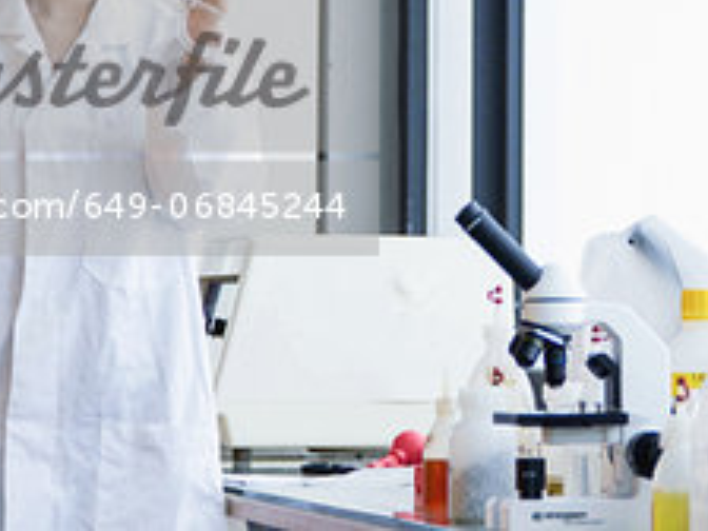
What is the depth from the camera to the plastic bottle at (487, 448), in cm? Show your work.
Opposite edges: (482, 383), (482, 528)
Physical span across the line of sight ~ 14.3 cm
Span in pixels = 528 - 383 = 145 px
Focal length ~ 3650 px
Distance from the camera = focal length * physical span / span in pixels = 3650 * 14.3 / 145 = 360.0 cm
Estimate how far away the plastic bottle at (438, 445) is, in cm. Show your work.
Opposite edges: (447, 384), (438, 524)
Physical span across the line of sight ~ 14.2 cm
Span in pixels = sqrt((447 - 438)**2 + (524 - 384)**2) = 140 px
Distance from the camera = focal length * physical span / span in pixels = 3650 * 14.2 / 140 = 370.2 cm
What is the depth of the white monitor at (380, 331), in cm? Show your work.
Opposite edges: (223, 342), (482, 342)
Physical span across the line of sight ~ 32.4 cm
Span in pixels = 482 - 223 = 259 px
Distance from the camera = focal length * physical span / span in pixels = 3650 * 32.4 / 259 = 456.6 cm
